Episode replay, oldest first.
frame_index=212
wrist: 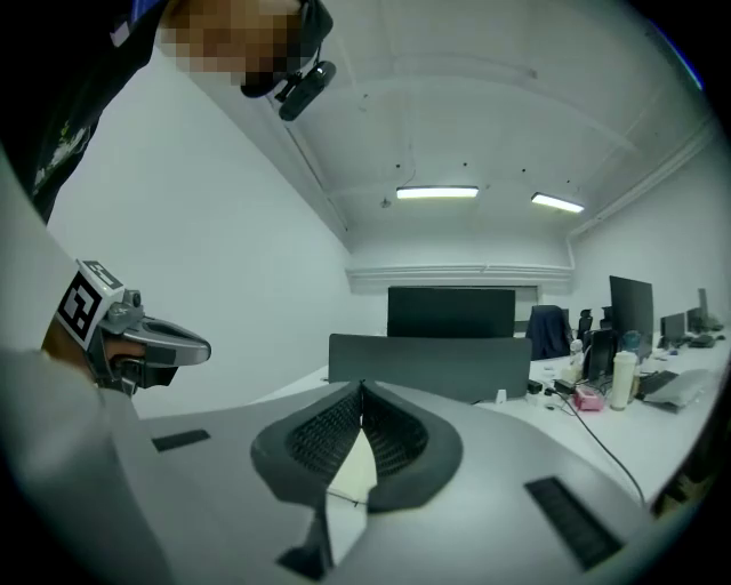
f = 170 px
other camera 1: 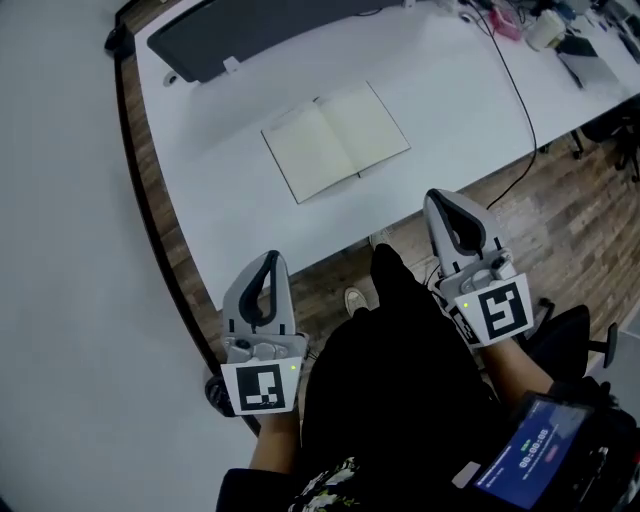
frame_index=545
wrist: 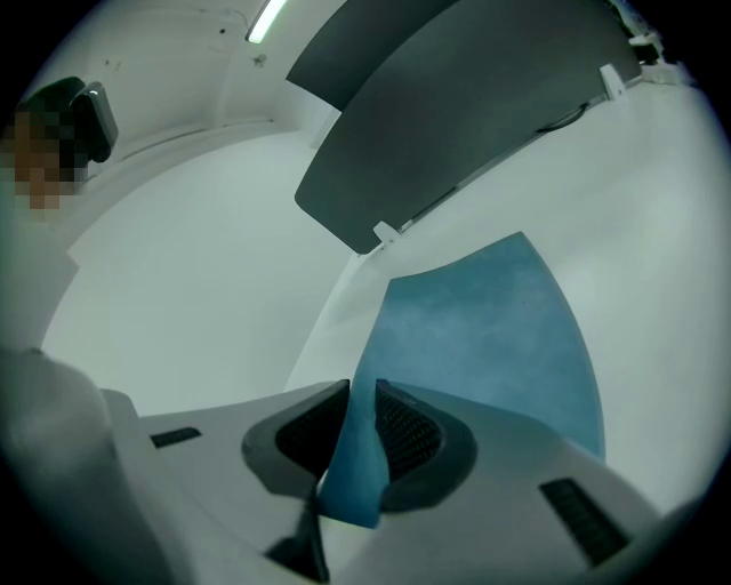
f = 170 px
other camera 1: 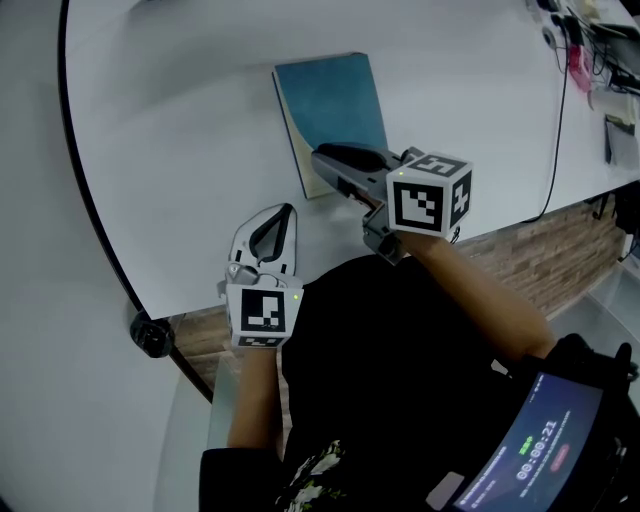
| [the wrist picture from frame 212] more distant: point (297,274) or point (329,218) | Point (329,218) |
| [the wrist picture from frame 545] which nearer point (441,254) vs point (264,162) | Point (441,254) |
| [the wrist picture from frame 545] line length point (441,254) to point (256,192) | 1.7 metres |
